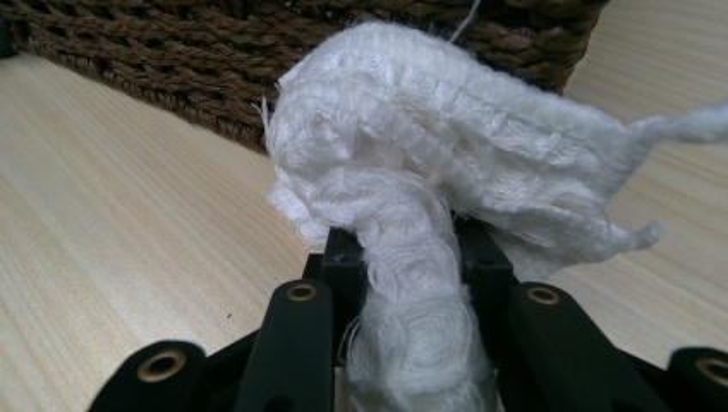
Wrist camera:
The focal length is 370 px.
Query: Please report the distance between the lens and point x=182, y=23. (in cm) Just the number.
Result: 11.3
Query: What depth does the camera see point x=605, y=19 at, in cm? Just the number.
Result: 18.0
Query: What's the depth of point x=430, y=270 in this frame, in cm? Just the number.
Result: 7.5
Query: Is the distance from the camera to point x=72, y=165 smaller than the distance from the camera to point x=397, y=131? Reply YES or NO.
Result: NO
Query: Say the depth of point x=618, y=199. (in cm) Just the number.
Result: 12.8
